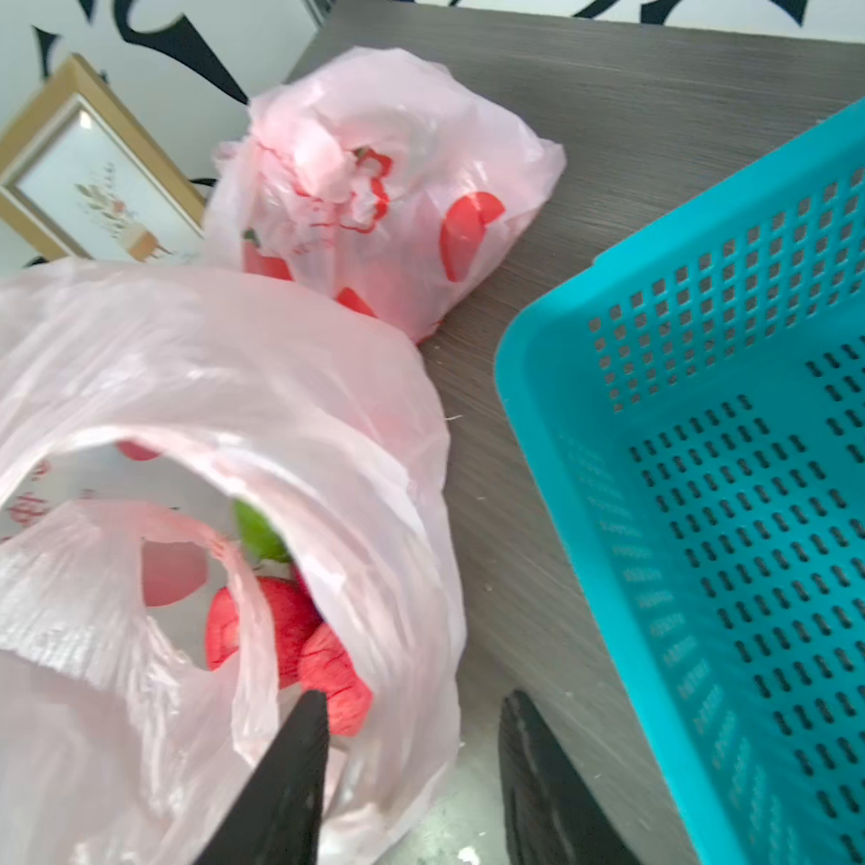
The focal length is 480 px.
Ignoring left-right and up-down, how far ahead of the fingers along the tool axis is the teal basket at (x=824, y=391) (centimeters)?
Around 17.9 centimeters to go.
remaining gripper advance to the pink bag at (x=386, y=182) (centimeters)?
Approximately 24.5 centimeters.
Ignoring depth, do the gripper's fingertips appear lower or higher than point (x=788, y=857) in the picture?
In the picture, the gripper's fingertips appear higher than point (x=788, y=857).
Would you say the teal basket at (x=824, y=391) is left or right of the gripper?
I'm going with right.
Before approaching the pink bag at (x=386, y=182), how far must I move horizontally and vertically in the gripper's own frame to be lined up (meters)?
Move the gripper 0.024 meters to the left and 0.085 meters up.
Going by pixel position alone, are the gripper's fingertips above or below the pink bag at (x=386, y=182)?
In the photo, the gripper's fingertips are below the pink bag at (x=386, y=182).
